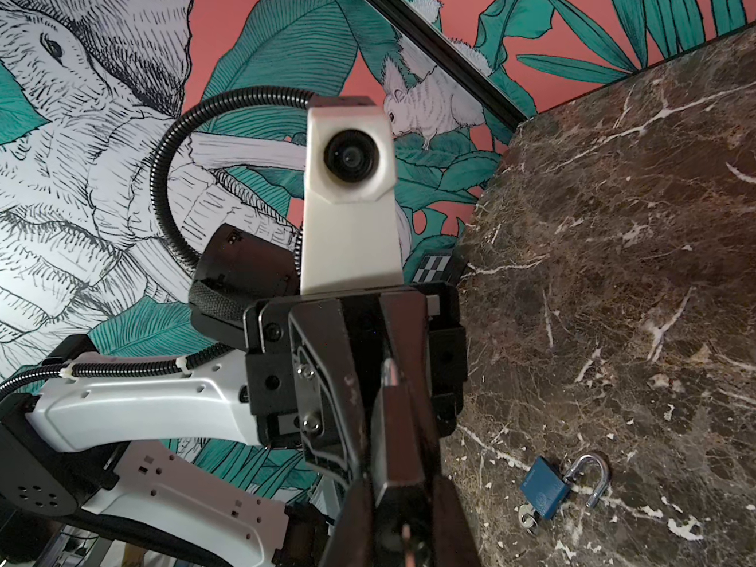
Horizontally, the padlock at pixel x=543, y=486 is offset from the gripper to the right.
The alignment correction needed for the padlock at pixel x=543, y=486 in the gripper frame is 13.6 centimetres to the right and 22.5 centimetres down.
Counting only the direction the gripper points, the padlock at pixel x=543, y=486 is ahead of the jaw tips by 16.8 centimetres.
